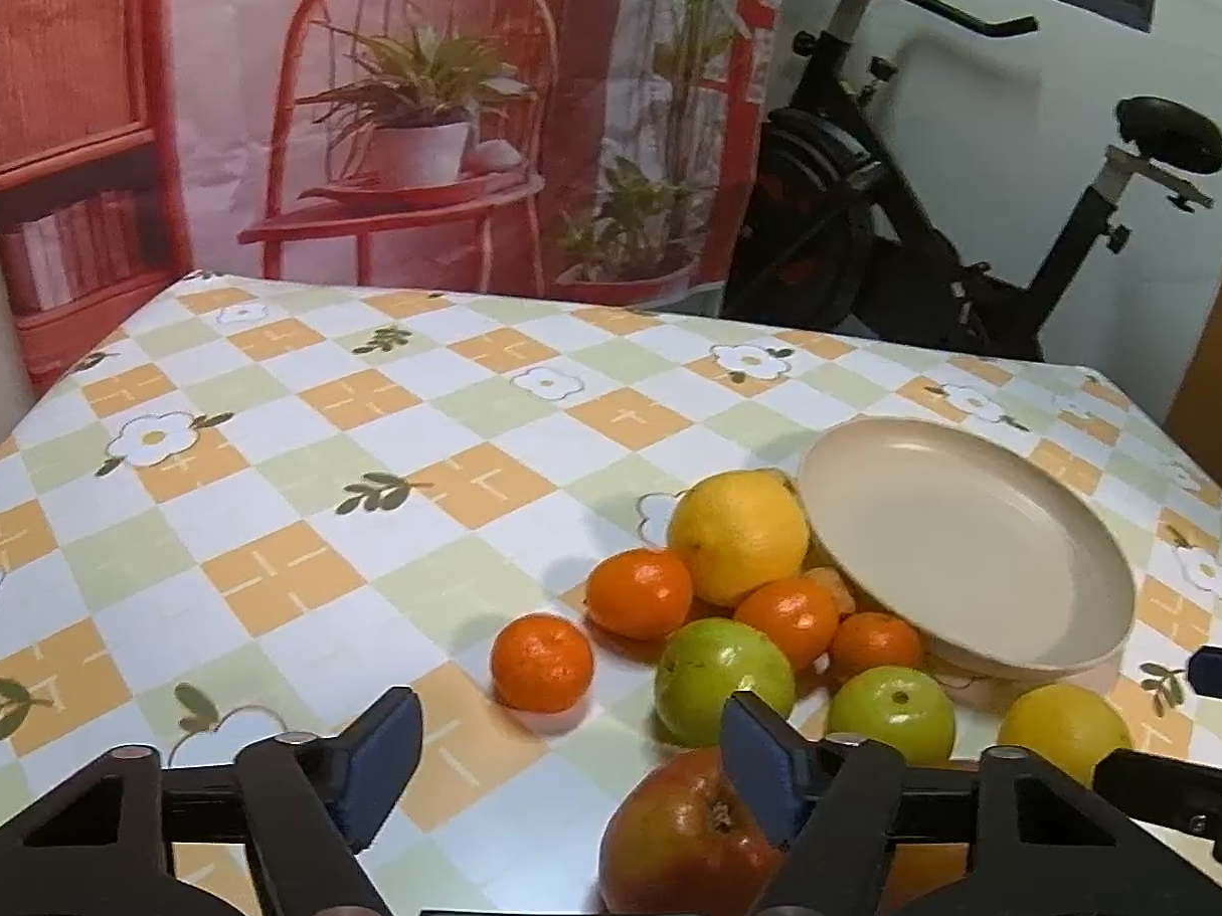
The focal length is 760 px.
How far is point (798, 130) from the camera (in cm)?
124.8
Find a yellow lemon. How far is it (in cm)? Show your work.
Position in the image: (736, 530)
Edges: (709, 478), (763, 583)
Size in pixels = √((763 - 709)² + (583 - 478)²) = 118 px
Physical size ≈ 4.7 cm
Distance from the camera = focal length × physical size / size in pixels = 760 × 4.7 / 118 = 30.3 cm
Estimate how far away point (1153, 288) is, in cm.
106.6
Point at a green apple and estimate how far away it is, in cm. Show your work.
Position in the image: (714, 657)
Edges: (655, 702), (782, 653)
Size in pixels = √((782 - 655)² + (702 - 653)²) = 136 px
Physical size ≈ 4.6 cm
Distance from the camera = focal length × physical size / size in pixels = 760 × 4.6 / 136 = 25.7 cm
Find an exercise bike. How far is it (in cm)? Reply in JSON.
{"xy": [815, 262], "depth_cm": 135.5}
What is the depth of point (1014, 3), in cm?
101.8
